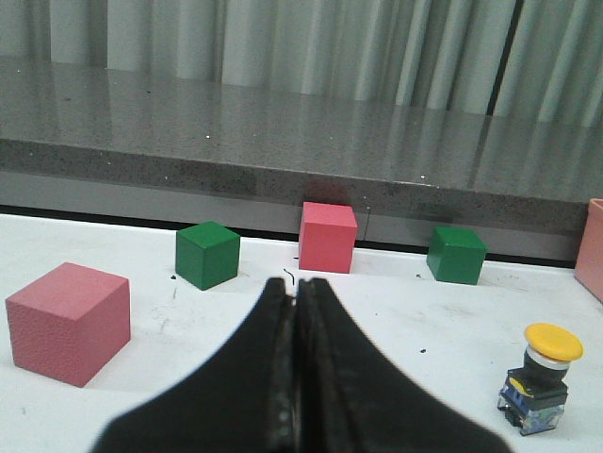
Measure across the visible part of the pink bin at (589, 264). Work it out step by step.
Real size: about 10.0 cm
Endpoints: (589, 204), (589, 289)
Size in the image = 289 - 204 = 85 px
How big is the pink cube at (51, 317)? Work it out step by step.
Real size: about 9.2 cm
Endpoints: (6, 305), (128, 339)
Size in the image = sqrt((128 - 6)^2 + (339 - 305)^2) = 127 px
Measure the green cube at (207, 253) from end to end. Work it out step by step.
Real size: about 7.0 cm
Endpoints: (207, 222), (207, 288)
Size in the image = 288 - 222 = 66 px
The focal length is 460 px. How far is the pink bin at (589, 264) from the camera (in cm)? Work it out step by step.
Distance from the camera = focal length * real size / size in the image = 460 * 10.0 / 85 = 54.1 cm
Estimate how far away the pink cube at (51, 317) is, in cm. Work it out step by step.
Distance from the camera = focal length * real size / size in the image = 460 * 9.2 / 127 = 33.3 cm
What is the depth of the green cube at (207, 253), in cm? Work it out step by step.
Distance from the camera = focal length * real size / size in the image = 460 * 7.0 / 66 = 48.8 cm
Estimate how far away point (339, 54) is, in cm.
114.2
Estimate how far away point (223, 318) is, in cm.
42.6
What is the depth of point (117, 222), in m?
0.585
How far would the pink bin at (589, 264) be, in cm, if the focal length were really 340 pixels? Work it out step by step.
Distance from the camera = focal length * real size / size in the image = 340 * 10.0 / 85 = 40.0 cm
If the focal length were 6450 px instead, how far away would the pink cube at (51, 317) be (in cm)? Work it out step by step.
Distance from the camera = focal length * real size / size in the image = 6450 * 9.2 / 127 = 467.2 cm
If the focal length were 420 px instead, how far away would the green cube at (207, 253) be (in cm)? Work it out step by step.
Distance from the camera = focal length * real size / size in the image = 420 * 7.0 / 66 = 44.5 cm
